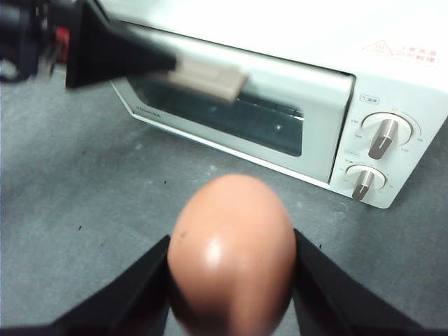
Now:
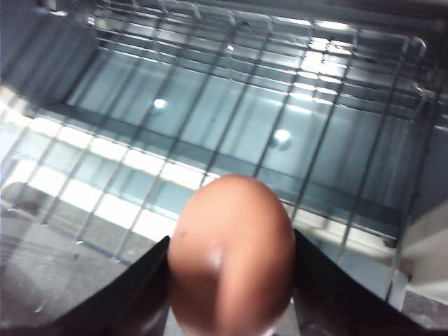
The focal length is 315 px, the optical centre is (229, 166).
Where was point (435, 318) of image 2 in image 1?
[345, 212]
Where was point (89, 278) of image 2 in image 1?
[172, 191]
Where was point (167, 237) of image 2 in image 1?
on the gripper
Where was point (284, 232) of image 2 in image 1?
on the gripper
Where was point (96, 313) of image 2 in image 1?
on the gripper
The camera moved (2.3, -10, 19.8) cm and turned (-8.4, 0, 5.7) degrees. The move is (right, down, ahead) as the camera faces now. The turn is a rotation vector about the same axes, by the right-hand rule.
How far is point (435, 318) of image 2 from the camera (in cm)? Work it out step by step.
Match in image 1: (345, 212)
Lens distortion: small
Without the rotation = (345, 212) rotated by (8.4, 0, -5.7) degrees = (346, 154)
Disparity in y = 154 − 318 = -164 px
Pixels from centre = 154 − 166 = -12 px
Depth = (focal length × move down − pixels from centre × move ahead) ÷ disparity = (315 × (-10) − (-12) × 19.8) ÷ (-164) = (-3150 − (-237.6)) ÷ (-164) = -2912.4 ÷ (-164) = 17.8 cm
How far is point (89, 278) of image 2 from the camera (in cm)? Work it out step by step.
Match in image 1: (172, 191)
Lens distortion: small
Without the rotation = (172, 191) rotated by (8.4, 0, -5.7) degrees = (173, 150)
Disparity in y = 150 − 278 = -128 px
Pixels from centre = 150 − 166 = -16 px
Depth = (focal length × move down − pixels from centre × move ahead) ÷ disparity = (315 × (-10) − (-16) × 19.8) ÷ (-128) = (-3150 − (-316.8)) ÷ (-128) = -2833.2 ÷ (-128) = 22.1 cm
